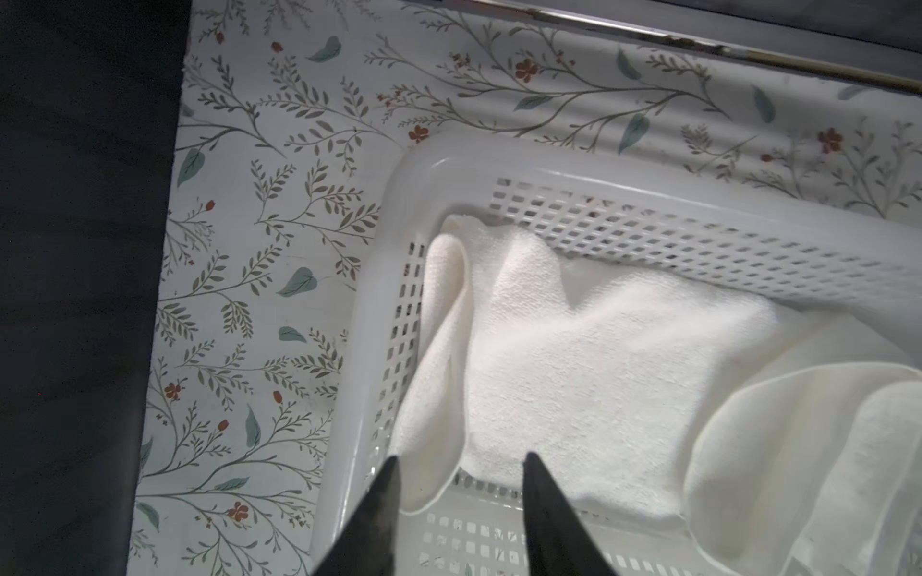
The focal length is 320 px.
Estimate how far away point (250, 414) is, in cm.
26.2
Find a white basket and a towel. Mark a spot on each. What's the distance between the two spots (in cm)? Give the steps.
White basket: at (610, 209), depth ≈ 17.3 cm
Towel: at (597, 365), depth ≈ 23.7 cm
Offset in the image plane ≈ 9.4 cm
Depth offset = 23.7 - 17.3 = 6.4 cm
Straight-line distance = √(offset in the image plane² + depth offset²) = √(9.4² + 6.4²) = 11.4 cm
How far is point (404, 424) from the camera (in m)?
0.19
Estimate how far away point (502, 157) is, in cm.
15.4
